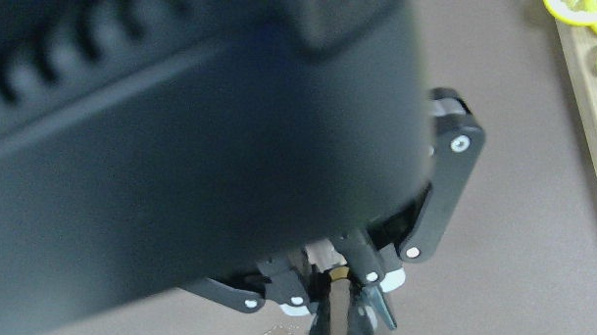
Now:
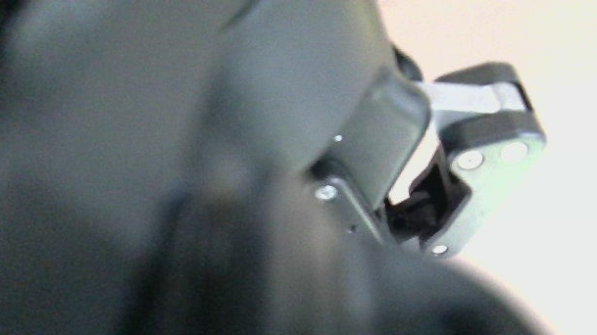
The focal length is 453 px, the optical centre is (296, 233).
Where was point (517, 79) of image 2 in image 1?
[458, 96]
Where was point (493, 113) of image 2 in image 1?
[440, 115]
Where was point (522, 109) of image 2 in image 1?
[462, 113]
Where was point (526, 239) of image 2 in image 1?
[513, 306]
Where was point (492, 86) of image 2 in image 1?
[440, 100]
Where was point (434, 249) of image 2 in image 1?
[408, 251]
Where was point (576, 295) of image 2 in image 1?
out of view
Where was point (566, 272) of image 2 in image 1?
out of view
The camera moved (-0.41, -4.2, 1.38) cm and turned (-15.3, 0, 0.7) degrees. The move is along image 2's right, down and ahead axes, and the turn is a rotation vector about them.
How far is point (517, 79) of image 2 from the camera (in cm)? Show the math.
Match in image 1: (458, 96)
Lens distortion: small
Corrected for the turn = (458, 96) rotated by (15.3, 0, -0.7) degrees = (477, -54)
Parallax in y = -54 - 79 = -133 px
Pixels from centre = -54 - 233 = -287 px
Depth = (focal length * move down - pixels from centre * move ahead) / parallax = (453 * (-4.2) - (-287) * 1.38) / (-133) = (-1902.6 - (-396.06)) / (-133) = -1506.54 / (-133) = 11.3 cm
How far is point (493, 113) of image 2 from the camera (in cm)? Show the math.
Match in image 1: (440, 115)
Lens distortion: small
Corrected for the turn = (440, 115) rotated by (15.3, 0, -0.7) degrees = (454, -30)
Parallax in y = -30 - 113 = -143 px
Pixels from centre = -30 - 233 = -263 px
Depth = (focal length * move down - pixels from centre * move ahead) / parallax = (453 * (-4.2) - (-263) * 1.38) / (-143) = (-1902.6 - (-362.94)) / (-143) = -1539.66 / (-143) = 10.8 cm
